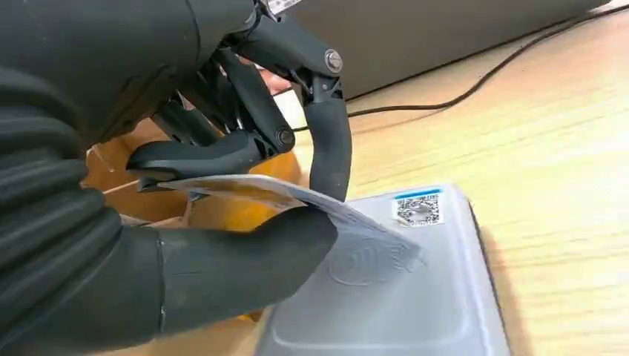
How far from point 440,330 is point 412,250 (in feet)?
0.12

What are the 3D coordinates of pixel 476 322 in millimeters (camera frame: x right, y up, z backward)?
(48, -43, -98)

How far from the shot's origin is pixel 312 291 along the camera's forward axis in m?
0.13

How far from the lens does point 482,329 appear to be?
9.6cm

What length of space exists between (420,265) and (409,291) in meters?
0.01

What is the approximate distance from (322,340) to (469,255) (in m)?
0.06

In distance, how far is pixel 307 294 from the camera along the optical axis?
0.435 feet

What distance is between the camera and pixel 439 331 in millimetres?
100

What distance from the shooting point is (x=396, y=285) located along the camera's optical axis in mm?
120

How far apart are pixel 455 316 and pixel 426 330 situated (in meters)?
0.01

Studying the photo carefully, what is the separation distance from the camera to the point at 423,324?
103 millimetres

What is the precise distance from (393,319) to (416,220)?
5.0 centimetres

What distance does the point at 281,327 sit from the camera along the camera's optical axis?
12.4cm

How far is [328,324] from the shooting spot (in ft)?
0.38

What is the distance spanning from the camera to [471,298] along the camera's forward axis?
0.10m

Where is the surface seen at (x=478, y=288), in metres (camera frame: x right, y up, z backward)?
(0.053, -0.036, -0.107)

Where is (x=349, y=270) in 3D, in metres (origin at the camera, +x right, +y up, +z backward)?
(0.011, -0.036, -0.134)
